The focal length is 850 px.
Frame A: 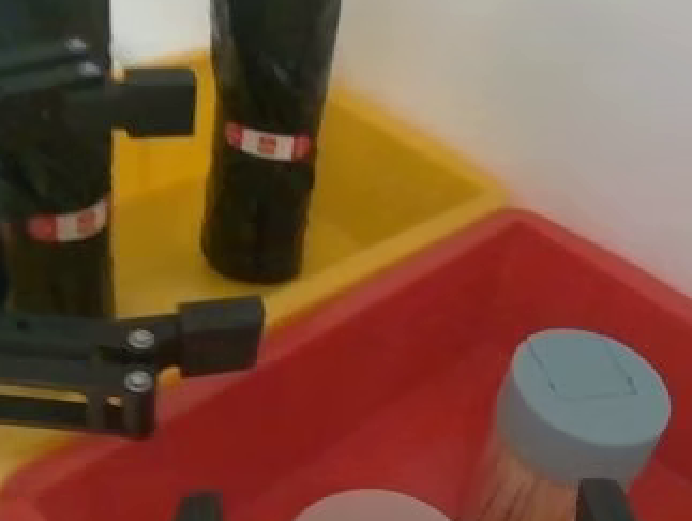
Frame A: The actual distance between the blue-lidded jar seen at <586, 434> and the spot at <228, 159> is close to 7.4 in.
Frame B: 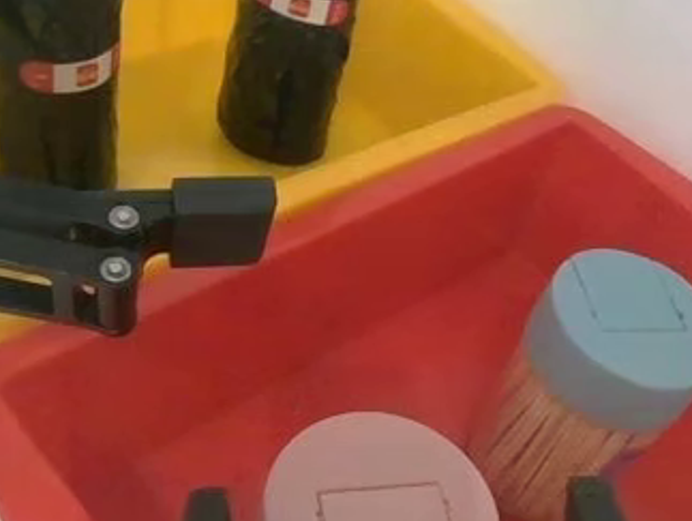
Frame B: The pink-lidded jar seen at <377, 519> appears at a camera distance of 6.3 in.
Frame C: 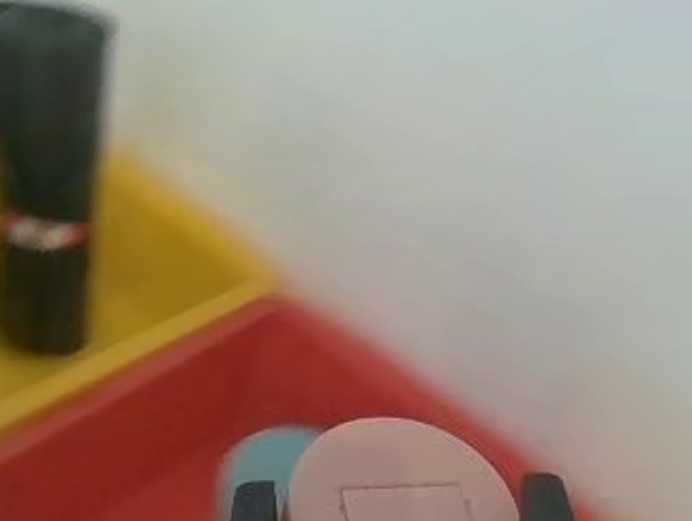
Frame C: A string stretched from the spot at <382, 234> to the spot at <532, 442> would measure 4.4 in.
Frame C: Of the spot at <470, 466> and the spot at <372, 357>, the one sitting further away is the spot at <372, 357>.
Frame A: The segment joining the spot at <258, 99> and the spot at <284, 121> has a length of 0.5 in.
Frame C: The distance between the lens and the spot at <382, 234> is 14.9 in.
